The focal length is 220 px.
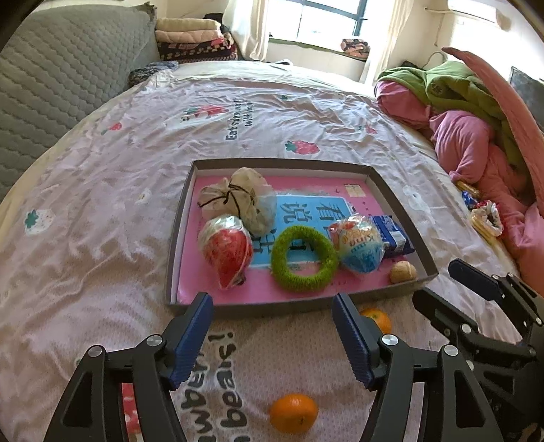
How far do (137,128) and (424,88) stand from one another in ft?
3.461

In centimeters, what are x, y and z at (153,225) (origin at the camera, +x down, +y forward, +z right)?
(0.3, 25.5, -15.0)

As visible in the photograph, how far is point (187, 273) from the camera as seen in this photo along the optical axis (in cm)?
21.4

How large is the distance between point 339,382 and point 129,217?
30.7 centimetres

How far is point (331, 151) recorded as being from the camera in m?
0.447

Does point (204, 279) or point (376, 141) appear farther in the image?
point (376, 141)

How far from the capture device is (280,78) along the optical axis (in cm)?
94.1

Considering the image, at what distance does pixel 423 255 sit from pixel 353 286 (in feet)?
0.375

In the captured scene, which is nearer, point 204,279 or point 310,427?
point 310,427

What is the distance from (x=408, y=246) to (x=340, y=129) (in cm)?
39.4

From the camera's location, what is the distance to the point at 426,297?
117 millimetres

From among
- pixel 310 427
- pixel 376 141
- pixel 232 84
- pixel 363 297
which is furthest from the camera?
pixel 232 84

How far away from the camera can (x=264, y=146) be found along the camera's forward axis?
1.368 ft

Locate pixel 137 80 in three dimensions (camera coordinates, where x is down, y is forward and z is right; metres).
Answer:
(-0.756, 0.835, -0.705)

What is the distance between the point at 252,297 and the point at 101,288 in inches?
6.77

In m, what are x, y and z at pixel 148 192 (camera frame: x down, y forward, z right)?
(-0.044, 0.284, -0.177)

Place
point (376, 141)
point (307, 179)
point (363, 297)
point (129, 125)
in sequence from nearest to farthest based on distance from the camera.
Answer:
point (363, 297), point (307, 179), point (129, 125), point (376, 141)

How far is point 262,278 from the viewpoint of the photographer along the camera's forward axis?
0.224 m

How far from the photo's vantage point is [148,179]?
30.3 centimetres

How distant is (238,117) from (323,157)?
9.00 inches

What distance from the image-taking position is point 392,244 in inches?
9.42

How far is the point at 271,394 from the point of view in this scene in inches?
5.67

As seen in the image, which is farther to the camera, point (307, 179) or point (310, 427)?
point (307, 179)
